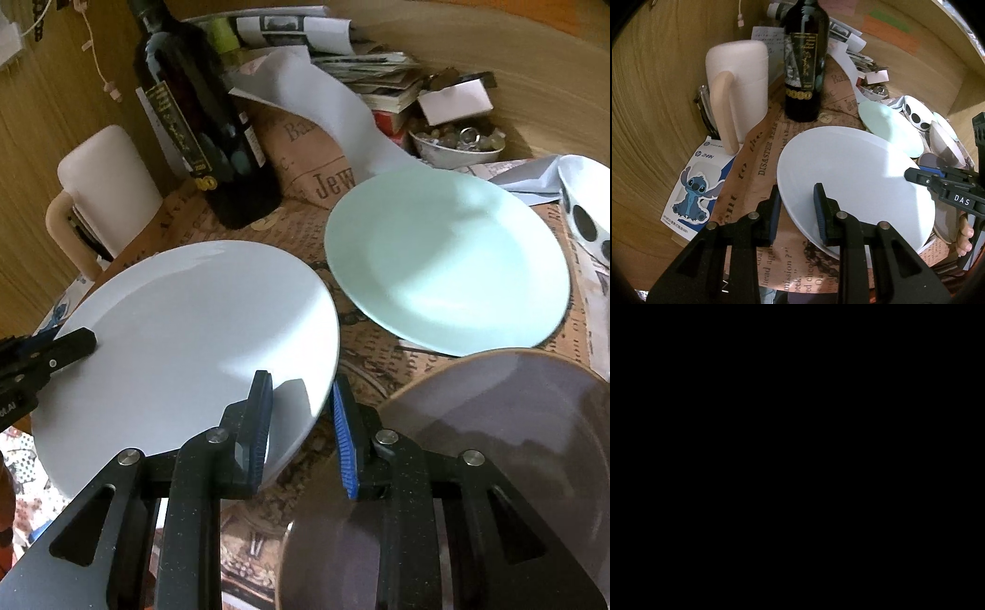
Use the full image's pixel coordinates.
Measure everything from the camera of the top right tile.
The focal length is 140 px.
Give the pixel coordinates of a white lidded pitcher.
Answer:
(738, 91)

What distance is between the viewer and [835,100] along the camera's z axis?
27.2cm

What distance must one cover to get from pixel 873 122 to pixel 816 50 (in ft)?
0.642

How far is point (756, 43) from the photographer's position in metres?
0.123

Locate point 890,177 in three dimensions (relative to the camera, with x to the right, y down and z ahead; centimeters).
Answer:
(12.6, 3.3, 16.3)

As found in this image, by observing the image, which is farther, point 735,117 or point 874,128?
point 874,128

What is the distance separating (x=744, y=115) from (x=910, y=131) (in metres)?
0.371

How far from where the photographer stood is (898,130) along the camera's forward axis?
28.4cm

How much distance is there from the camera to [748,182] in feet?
0.572

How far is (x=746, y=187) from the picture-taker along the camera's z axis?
169 millimetres

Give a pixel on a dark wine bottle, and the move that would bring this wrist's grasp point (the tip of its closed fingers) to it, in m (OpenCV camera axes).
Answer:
(804, 60), offset (0.010, -0.170, 0.050)

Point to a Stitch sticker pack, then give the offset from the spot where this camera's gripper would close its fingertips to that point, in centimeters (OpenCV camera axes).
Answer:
(694, 187), offset (-12.4, 0.6, 0.3)

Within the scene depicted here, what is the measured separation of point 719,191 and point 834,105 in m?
0.257

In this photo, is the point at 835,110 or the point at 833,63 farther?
the point at 835,110

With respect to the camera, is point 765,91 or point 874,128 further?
point 874,128

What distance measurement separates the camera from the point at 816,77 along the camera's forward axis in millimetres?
206

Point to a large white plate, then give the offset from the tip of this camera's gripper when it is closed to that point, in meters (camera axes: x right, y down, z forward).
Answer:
[855,178], offset (0.067, -0.005, 0.028)

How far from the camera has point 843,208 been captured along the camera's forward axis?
0.128 meters

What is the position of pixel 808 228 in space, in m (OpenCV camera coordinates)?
(0.007, 0.054, 0.091)

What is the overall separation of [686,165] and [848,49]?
0.376 m

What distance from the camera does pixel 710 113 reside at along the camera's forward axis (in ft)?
0.556
